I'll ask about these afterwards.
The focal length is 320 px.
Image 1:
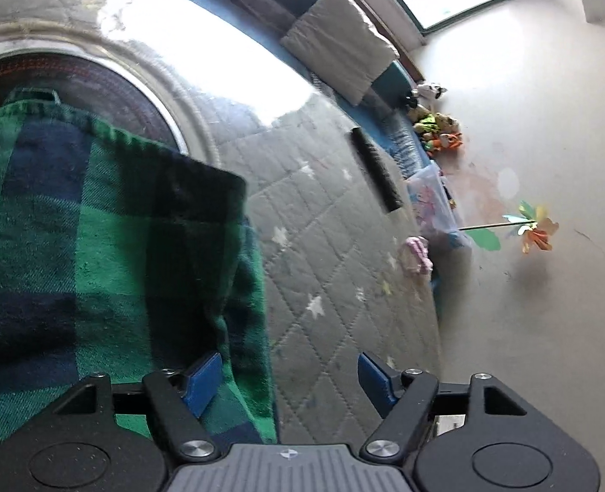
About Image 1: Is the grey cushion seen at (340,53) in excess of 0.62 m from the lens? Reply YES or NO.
YES
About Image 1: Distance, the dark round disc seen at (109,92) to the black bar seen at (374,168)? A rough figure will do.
0.4 m
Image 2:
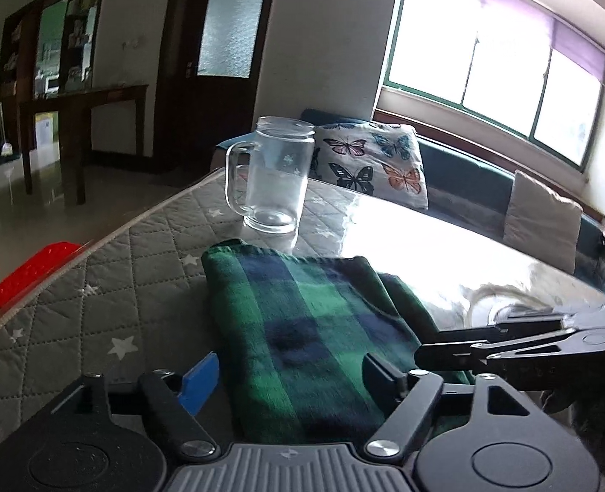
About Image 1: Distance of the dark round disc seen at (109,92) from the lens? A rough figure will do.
0.2 m
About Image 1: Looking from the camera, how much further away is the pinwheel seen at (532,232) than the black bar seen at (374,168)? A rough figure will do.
0.7 m
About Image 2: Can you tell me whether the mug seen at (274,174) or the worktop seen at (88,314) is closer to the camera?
the worktop
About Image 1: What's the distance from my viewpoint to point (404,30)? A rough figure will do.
2.1 m
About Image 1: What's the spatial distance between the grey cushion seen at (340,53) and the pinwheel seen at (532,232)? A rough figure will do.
1.3 m
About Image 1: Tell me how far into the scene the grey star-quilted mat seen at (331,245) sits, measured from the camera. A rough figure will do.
0.4 m
